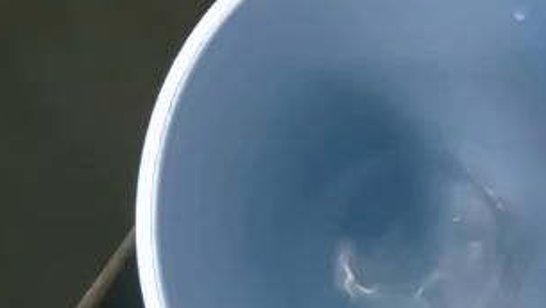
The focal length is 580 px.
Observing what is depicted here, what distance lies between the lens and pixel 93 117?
1.109 ft

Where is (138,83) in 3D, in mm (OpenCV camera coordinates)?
(-73, -39, 345)

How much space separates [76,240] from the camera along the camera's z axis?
1.013ft

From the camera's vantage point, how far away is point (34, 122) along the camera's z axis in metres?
0.338

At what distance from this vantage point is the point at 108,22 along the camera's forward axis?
1.193ft

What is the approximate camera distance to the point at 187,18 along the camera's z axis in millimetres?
362

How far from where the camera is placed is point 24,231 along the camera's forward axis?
0.312 meters

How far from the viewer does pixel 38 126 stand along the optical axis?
0.337 m

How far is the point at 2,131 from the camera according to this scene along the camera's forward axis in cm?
33.7

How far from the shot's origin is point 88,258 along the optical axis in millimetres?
304
